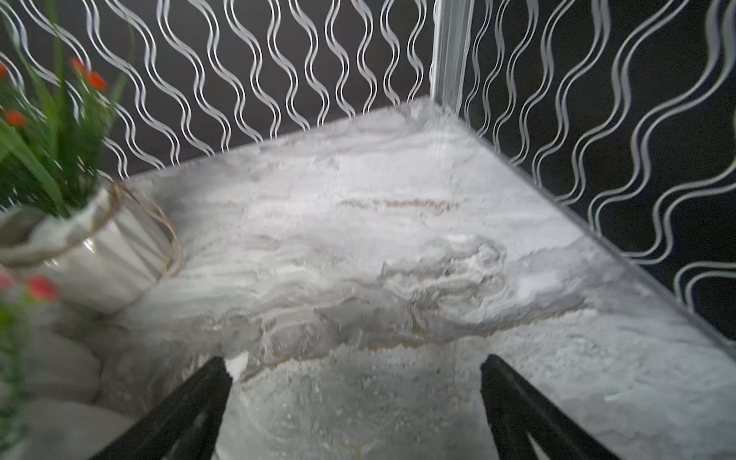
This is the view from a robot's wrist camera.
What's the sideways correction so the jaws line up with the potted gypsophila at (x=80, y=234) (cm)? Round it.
left 20

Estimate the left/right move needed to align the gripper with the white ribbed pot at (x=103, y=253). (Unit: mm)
left 199

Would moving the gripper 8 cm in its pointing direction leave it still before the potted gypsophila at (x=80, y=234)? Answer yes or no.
yes

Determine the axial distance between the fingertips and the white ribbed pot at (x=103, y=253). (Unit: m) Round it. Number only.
0.11

